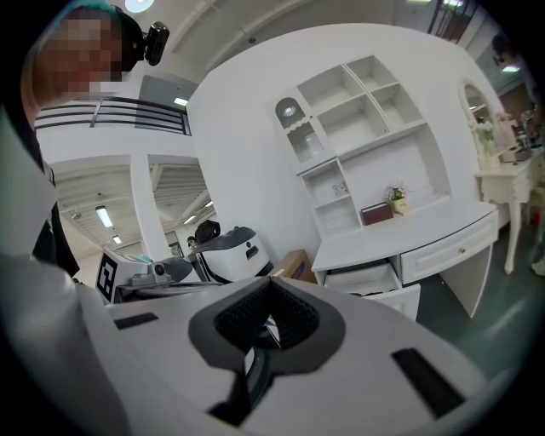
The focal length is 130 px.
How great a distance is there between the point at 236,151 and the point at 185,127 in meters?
1.620

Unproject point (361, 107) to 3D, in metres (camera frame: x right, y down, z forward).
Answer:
(0.670, -0.823, 0.691)

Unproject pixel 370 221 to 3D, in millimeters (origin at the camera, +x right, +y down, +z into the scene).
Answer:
(672, 44, 765)

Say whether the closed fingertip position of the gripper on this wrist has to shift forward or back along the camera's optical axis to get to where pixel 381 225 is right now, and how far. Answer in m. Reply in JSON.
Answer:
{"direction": "forward", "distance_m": 0.573}

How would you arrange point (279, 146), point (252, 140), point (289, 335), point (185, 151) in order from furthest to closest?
point (185, 151)
point (252, 140)
point (279, 146)
point (289, 335)

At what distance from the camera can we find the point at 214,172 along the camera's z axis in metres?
1.667

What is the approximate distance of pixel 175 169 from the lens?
6.791 ft

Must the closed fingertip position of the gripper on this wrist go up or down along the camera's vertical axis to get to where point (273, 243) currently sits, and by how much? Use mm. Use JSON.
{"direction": "down", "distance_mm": 257}

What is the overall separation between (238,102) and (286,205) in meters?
1.430

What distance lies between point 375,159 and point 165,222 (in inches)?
247.58

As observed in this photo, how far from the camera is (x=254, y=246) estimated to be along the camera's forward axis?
1130 millimetres

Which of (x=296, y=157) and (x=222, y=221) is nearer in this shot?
(x=296, y=157)

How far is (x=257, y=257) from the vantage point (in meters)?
1.112

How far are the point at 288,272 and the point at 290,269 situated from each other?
42 mm

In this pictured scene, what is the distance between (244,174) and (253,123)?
0.583 m

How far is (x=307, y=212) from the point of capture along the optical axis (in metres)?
1.144

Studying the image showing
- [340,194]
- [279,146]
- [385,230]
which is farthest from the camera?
[279,146]

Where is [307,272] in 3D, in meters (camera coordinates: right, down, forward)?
(0.293, 0.491, 1.026)

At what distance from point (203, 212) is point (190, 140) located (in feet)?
11.669

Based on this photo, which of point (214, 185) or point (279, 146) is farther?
point (214, 185)

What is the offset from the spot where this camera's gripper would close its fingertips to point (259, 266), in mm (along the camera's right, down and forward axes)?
(-117, 396, 967)

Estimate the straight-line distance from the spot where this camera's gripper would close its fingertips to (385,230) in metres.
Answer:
0.803

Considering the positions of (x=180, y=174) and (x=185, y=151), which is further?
(x=180, y=174)

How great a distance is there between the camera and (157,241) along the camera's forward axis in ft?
3.516

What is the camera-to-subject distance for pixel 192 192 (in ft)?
11.249

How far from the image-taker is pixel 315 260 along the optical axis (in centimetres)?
66.0

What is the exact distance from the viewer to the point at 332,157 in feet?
2.445
